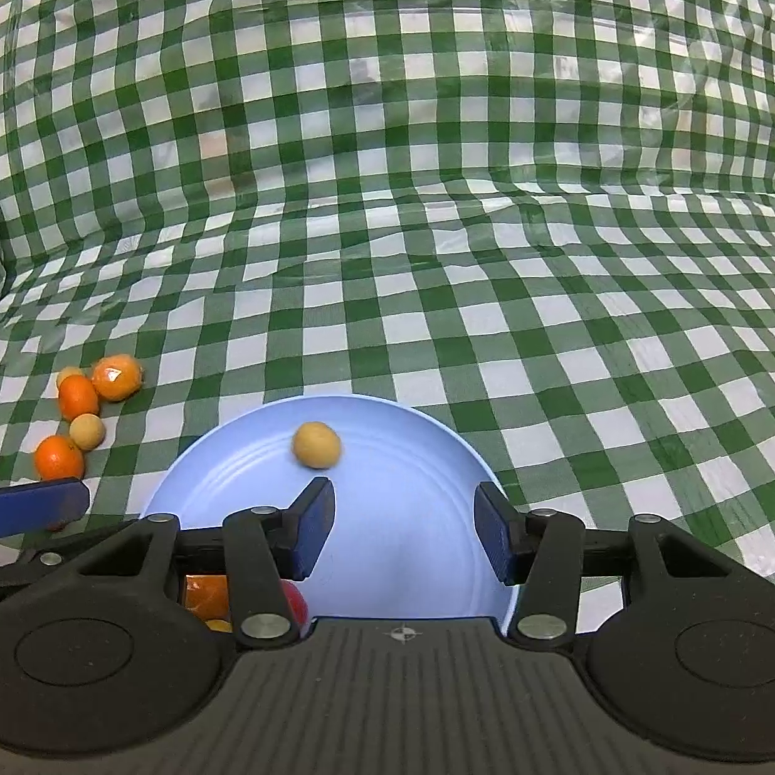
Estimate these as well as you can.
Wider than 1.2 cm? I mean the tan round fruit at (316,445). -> Yes.
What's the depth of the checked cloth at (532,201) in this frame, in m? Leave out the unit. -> 0.471
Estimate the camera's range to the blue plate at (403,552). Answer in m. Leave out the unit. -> 0.231
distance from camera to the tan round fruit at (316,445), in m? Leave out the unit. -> 0.258
